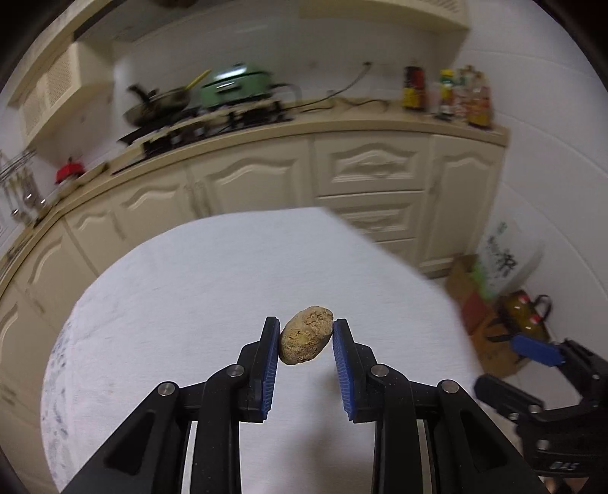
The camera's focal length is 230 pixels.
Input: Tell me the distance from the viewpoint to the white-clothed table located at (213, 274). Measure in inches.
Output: 11.0
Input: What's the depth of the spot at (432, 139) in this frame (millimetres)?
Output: 639
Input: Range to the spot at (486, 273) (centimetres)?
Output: 75.4
